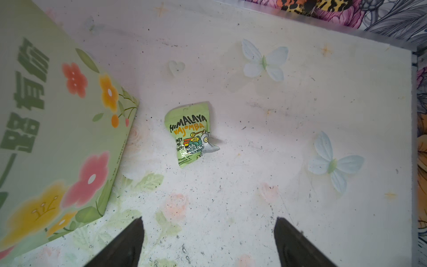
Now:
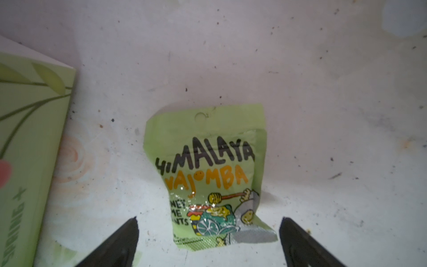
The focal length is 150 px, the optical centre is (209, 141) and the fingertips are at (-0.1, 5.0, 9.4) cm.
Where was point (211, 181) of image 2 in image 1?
[190, 128]
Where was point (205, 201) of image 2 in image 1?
[189, 136]
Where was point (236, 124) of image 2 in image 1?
[198, 110]
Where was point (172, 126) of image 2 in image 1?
[175, 113]
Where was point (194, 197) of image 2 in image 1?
[185, 135]
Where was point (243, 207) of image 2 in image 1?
[203, 136]
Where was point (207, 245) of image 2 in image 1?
[193, 160]
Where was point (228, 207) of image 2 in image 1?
[198, 137]
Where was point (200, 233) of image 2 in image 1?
[189, 152]
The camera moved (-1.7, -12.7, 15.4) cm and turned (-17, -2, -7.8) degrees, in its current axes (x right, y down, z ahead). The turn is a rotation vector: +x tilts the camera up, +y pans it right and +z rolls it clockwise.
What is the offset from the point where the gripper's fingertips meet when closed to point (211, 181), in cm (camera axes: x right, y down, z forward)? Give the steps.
In image 1: (190, 128)
Lens distortion: small
Corrected for the turn = (190, 128) rotated by (17, 2, 7.8) degrees = (199, 78)
Disparity in y = 78 - 181 = -103 px
Pixels from centre = 78 - 141 = -63 px
Depth = (focal length * move down - pixels from centre * move ahead) / disparity = (150 * (-12.7) - (-63) * 15.4) / (-103) = (-1905 - (-970.2)) / (-103) = -934.8 / (-103) = 9.1 cm
Right of the camera = (x - centre x) * depth / focal length = (211 - 209) * 9.1 / 150 = 0.1 cm
Down from the camera = (y - centre y) * depth / focal length = (181 - 141) * 9.1 / 150 = 2.4 cm
Offset = (right, down, depth) - fingertips = (0.1, 2.4, 9.1) - (-0.1, 5.0, 9.4) = (0.2, -2.6, -0.3) cm
Between the fingers? no
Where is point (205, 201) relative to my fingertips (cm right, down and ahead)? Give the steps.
In image 1: (189, 136)
Lens distortion: small
Corrected for the turn = (189, 136) rotated by (17, 2, 7.8) degrees = (197, 87)
Disparity in y = 87 - 201 = -114 px
Pixels from centre = 87 - 141 = -54 px
Depth = (focal length * move down - pixels from centre * move ahead) / disparity = (150 * (-12.7) - (-54) * 15.4) / (-114) = (-1905 - (-831.6)) / (-114) = -1073.4 / (-114) = 9.4 cm
Right of the camera ~ -0.2 cm
Down from the camera ~ 3.5 cm
Offset = (right, down, depth) - fingertips = (-0.2, 3.5, 9.4) - (-0.1, 5.0, 9.4) = (-0.1, -1.5, 0.0) cm
Between the fingers? maybe
